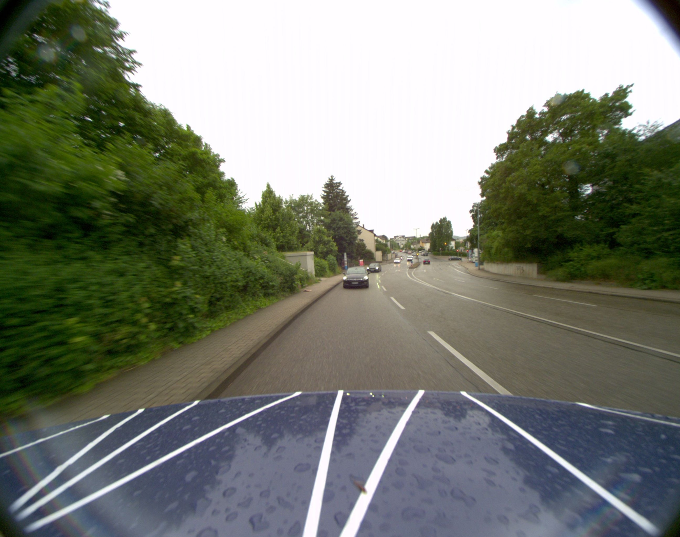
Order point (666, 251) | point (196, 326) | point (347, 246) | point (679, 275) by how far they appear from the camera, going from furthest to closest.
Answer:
1. point (347, 246)
2. point (666, 251)
3. point (679, 275)
4. point (196, 326)

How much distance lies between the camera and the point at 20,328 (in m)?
2.51

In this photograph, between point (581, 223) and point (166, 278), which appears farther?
point (581, 223)

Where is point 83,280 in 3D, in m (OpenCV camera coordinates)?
(-3.41, 0.12, 3.15)

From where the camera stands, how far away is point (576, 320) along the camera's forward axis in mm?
6745

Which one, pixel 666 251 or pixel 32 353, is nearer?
pixel 32 353

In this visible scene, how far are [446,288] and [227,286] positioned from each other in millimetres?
14407

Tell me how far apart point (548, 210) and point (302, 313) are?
1702 cm

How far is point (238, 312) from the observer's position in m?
7.36

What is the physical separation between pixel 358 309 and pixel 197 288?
560 centimetres

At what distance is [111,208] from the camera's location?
3.87m

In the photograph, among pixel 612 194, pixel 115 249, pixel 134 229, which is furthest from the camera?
pixel 612 194

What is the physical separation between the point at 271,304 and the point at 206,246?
4076 millimetres

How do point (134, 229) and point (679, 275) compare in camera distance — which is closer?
point (134, 229)

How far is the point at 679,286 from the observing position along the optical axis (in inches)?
390

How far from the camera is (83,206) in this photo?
10.0 feet

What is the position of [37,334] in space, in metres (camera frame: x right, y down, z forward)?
(-3.32, 0.70, 2.62)

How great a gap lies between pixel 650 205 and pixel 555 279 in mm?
6758

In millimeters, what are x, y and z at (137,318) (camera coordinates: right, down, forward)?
(-3318, 773, 3888)

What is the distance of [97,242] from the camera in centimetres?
361

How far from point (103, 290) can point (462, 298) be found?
1226cm

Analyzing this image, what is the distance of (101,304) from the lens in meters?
3.31

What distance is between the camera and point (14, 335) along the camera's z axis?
261 centimetres
